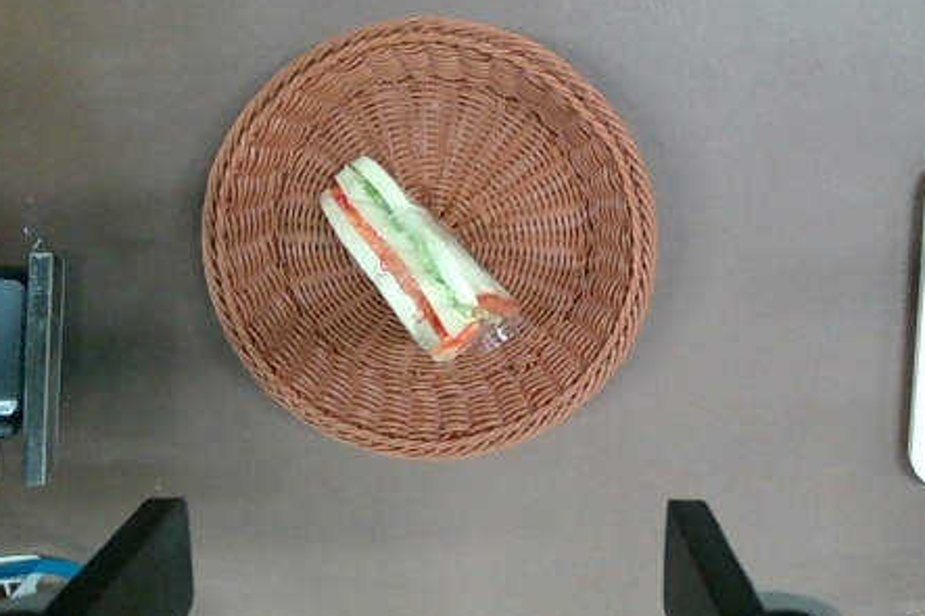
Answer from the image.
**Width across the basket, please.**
Approx. 0.291 meters.

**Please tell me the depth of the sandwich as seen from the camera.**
Approx. 0.484 meters.

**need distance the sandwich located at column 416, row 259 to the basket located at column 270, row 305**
Approx. 0.135 meters.

